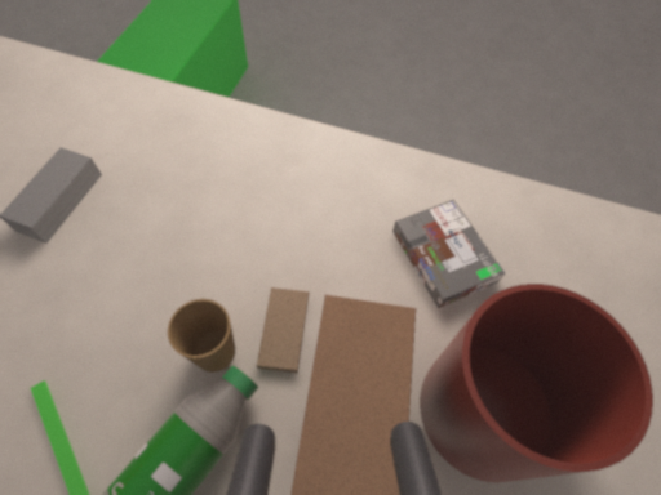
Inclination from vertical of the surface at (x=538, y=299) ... 0°
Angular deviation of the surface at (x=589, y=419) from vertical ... 0°
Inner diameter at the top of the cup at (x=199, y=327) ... 5 centimeters
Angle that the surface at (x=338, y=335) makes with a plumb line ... 90°
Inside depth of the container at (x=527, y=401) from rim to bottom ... 13 centimeters
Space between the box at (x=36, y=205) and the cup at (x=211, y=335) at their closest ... 20 centimeters
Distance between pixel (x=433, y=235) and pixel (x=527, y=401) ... 18 centimeters
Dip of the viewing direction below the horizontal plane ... 60°
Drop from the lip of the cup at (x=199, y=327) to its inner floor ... 6 centimeters
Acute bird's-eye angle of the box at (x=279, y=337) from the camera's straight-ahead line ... 4°
